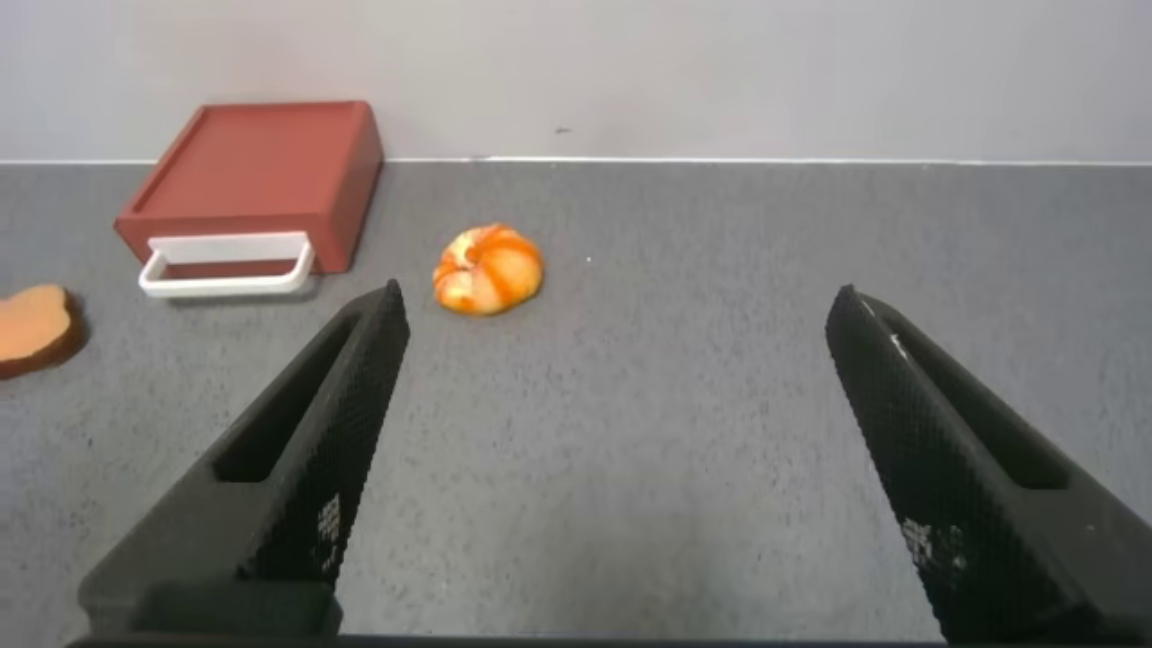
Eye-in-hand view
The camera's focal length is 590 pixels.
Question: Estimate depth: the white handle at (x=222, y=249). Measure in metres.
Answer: 0.556 m.

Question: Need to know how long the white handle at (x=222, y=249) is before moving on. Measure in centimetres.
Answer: 15.7 cm.

